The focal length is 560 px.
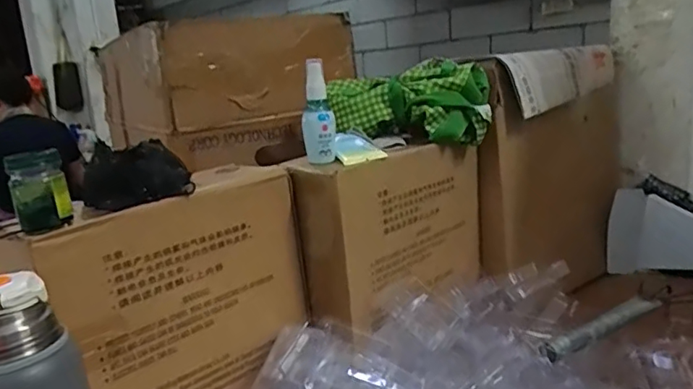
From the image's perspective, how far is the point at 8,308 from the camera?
0.351m

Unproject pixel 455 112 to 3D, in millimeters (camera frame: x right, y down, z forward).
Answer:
(140, -106, 716)

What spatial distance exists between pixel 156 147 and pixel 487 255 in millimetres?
502

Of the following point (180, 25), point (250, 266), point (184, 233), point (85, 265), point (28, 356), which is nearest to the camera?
point (28, 356)

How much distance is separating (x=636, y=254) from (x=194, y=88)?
78.4cm

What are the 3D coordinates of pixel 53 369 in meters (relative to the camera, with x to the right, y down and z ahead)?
(-0.196, 0.117, 0.372)

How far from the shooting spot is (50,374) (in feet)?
1.215

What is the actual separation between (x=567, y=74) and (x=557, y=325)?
377 millimetres

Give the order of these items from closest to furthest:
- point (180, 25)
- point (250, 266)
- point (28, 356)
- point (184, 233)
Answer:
point (28, 356) < point (184, 233) < point (250, 266) < point (180, 25)

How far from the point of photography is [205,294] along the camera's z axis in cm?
58.4

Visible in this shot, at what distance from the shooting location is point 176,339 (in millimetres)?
565

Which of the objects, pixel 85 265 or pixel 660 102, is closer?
pixel 85 265

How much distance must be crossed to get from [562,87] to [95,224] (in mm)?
659

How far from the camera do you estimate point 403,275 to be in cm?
71.2

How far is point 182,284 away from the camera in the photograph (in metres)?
0.563

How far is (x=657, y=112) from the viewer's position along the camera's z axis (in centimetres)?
95.0

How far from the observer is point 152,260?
0.537 m

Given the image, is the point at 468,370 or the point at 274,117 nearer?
the point at 468,370

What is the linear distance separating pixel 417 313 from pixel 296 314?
0.494 ft

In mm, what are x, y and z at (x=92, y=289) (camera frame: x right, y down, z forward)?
(-227, 85, 499)

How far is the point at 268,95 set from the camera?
32.55 inches

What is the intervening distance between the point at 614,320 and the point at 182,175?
530 mm

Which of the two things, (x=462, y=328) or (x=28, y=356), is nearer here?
(x=28, y=356)
